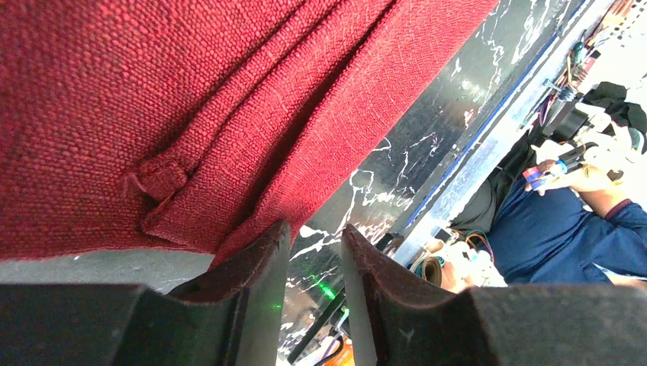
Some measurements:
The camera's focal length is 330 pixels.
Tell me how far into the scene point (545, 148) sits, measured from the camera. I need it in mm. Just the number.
1053

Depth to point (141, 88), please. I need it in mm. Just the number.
69

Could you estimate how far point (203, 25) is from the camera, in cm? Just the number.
7.1

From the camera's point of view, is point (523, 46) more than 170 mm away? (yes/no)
yes

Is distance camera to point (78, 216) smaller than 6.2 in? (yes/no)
yes

